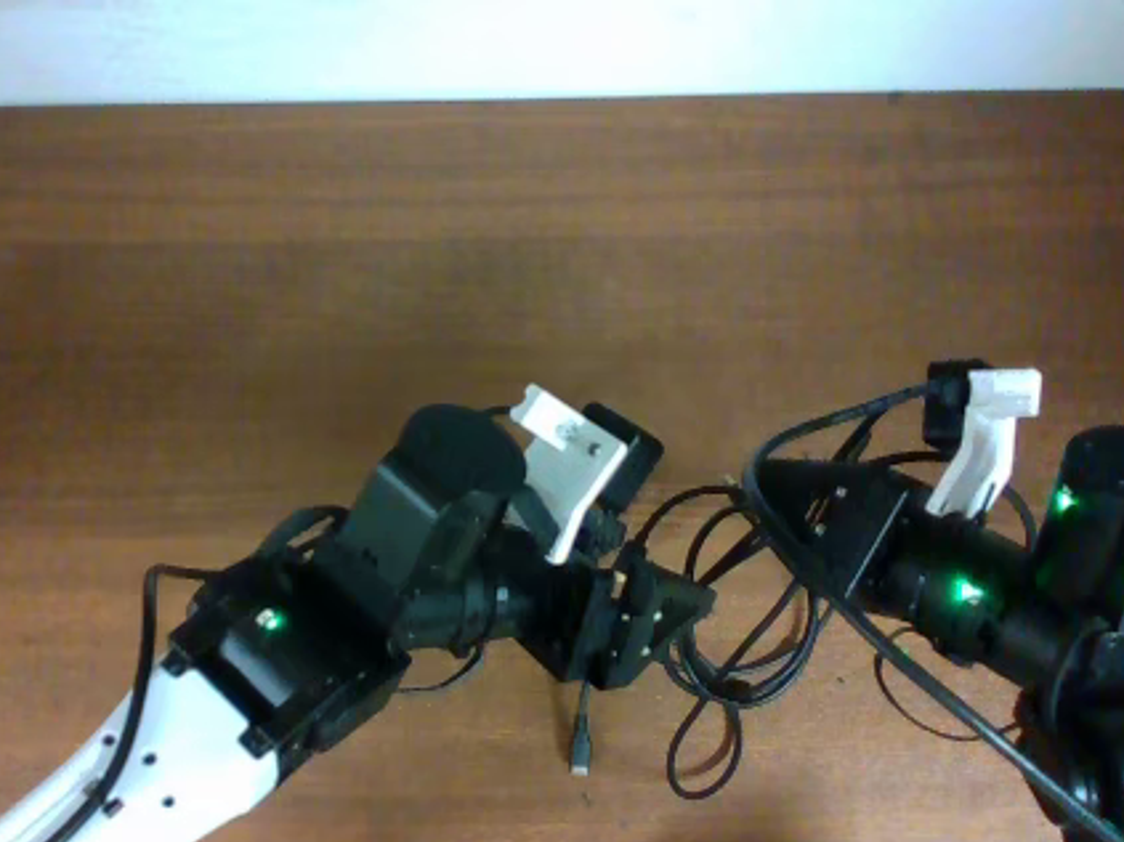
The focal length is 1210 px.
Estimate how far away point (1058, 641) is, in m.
0.51
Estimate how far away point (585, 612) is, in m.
0.58
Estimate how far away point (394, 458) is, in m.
0.49
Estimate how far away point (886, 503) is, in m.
0.55
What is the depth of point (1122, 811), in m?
0.45
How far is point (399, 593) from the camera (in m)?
0.51
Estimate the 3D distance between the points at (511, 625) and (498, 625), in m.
0.009
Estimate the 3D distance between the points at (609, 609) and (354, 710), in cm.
15.6
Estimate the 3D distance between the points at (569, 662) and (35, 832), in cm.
26.0
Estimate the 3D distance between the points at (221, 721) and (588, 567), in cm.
19.4
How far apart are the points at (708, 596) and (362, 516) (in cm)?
22.2
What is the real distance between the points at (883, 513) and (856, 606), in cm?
4.7
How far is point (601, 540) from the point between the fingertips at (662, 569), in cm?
4.1
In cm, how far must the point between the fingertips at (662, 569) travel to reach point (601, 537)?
4.2
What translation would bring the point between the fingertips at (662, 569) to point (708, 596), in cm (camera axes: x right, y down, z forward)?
1.7, 1.1, -3.7
